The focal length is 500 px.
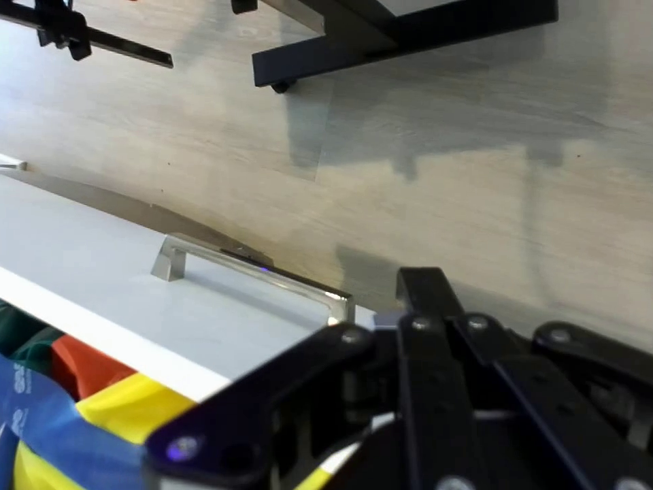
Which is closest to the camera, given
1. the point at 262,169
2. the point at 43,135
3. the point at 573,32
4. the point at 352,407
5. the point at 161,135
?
the point at 352,407

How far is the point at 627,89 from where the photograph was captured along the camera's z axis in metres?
0.86

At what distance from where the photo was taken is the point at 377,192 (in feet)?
3.56

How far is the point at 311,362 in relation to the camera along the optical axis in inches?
4.30

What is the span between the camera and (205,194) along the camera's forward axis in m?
1.29

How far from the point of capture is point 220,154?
49.58 inches

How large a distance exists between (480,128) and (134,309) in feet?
2.82

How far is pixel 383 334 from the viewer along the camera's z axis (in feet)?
0.43

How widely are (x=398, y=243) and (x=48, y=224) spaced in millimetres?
777

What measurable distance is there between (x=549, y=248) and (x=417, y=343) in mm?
924

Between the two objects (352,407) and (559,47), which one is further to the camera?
(559,47)

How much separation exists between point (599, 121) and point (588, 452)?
96.1 centimetres

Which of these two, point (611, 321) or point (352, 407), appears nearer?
point (352, 407)

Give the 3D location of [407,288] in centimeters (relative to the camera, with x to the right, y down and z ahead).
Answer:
(2.4, 1.3, 15.1)

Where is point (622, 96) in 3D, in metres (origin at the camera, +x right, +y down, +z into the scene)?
(0.515, -0.258, 0.869)

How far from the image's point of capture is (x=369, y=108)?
3.522 ft

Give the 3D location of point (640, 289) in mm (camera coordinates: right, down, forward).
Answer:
(561, 80, 891)

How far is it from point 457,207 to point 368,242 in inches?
8.24

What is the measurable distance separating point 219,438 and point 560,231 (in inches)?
38.08

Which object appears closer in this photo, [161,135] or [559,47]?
[559,47]

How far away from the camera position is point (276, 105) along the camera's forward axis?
1.17 metres

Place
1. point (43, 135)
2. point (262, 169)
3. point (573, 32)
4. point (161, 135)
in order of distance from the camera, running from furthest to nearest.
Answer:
point (43, 135)
point (161, 135)
point (262, 169)
point (573, 32)

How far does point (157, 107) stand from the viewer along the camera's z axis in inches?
52.51
